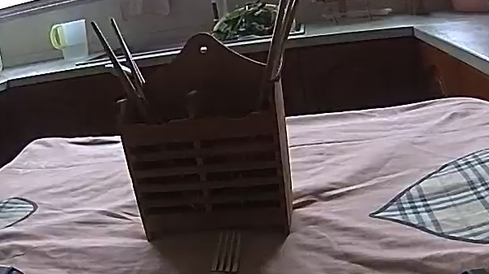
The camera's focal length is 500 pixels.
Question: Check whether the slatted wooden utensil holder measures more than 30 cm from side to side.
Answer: No

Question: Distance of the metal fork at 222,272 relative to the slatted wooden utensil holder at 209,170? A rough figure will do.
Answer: 10 cm

